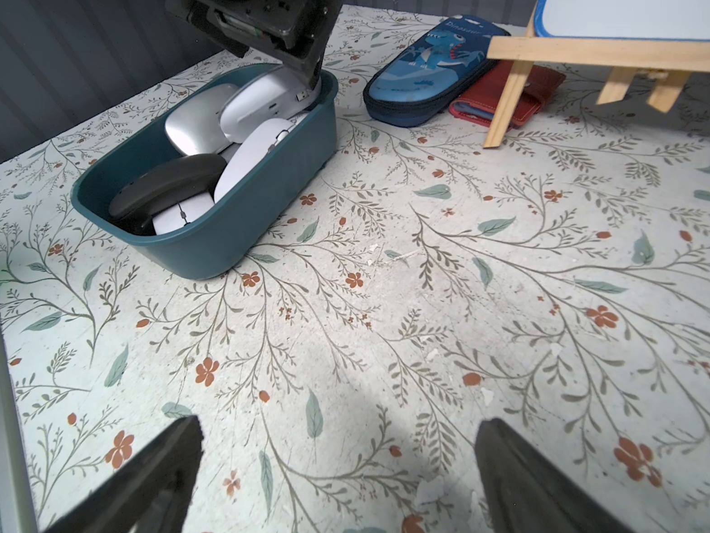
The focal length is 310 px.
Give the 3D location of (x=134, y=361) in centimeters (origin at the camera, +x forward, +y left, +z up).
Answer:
(22.3, 16.7, -6.6)

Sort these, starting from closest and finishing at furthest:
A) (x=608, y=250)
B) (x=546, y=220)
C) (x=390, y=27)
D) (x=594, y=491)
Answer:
1. (x=594, y=491)
2. (x=608, y=250)
3. (x=546, y=220)
4. (x=390, y=27)

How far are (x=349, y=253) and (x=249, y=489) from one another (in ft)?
0.537

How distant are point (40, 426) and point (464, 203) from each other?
0.358 metres

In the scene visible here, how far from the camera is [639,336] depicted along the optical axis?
0.640 feet

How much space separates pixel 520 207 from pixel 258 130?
9.73 inches

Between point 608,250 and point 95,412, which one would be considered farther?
point 608,250

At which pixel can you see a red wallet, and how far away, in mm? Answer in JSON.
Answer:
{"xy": [533, 96], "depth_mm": 328}

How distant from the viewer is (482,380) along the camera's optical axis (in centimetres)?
19.0

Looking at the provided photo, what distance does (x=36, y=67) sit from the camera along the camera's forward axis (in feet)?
1.427

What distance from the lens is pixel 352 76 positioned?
0.450m

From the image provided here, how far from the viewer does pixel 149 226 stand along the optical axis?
0.273 meters

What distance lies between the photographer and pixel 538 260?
233mm

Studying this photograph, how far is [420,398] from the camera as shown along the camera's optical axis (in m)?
0.188

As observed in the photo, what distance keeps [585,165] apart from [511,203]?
8.2 cm

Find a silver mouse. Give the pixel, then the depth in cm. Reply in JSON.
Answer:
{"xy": [264, 106], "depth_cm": 27.8}

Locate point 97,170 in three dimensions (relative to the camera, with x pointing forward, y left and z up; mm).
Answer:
(266, 236, 82)

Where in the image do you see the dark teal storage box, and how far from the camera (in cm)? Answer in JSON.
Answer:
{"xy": [249, 214], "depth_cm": 24.3}

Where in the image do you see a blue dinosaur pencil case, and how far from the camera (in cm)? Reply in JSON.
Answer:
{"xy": [428, 72], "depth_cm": 34.6}

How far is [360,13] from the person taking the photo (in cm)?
61.2

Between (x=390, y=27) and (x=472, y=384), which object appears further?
(x=390, y=27)
